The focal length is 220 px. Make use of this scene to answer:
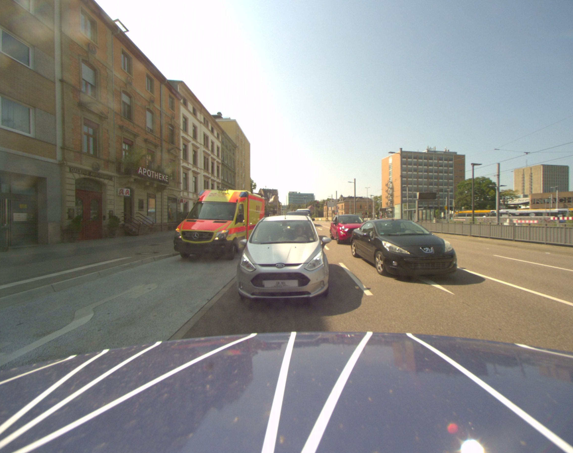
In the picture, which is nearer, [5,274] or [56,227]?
[5,274]

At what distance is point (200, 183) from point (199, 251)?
26.4 metres

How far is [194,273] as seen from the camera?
6.75 meters

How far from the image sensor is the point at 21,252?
1057 centimetres

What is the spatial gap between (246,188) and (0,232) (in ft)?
161

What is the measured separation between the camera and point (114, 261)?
789cm

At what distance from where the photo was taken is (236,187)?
49.1m

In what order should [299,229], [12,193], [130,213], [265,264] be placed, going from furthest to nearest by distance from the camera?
[130,213] → [12,193] → [299,229] → [265,264]

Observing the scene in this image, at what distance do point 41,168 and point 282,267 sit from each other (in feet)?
51.5

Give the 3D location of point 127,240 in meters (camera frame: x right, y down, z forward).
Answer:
(-10.92, 0.91, 15.90)

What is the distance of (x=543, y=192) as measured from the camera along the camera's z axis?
57.0 meters

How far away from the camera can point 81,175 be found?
13963 millimetres

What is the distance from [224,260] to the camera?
337 inches

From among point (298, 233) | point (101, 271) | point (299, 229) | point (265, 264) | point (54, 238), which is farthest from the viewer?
point (54, 238)

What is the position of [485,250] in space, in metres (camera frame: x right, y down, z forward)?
(9.39, 1.12, 10.30)

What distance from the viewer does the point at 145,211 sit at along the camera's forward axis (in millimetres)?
20126

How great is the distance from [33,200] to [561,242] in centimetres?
2508

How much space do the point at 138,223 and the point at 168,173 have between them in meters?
6.14

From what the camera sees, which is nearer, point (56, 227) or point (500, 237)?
point (500, 237)

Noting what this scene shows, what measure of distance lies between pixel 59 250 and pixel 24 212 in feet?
10.7

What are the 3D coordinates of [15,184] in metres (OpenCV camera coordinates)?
(-13.36, -2.08, 11.54)

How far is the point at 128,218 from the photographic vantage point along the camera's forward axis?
61.4ft

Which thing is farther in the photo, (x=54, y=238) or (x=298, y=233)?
(x=54, y=238)
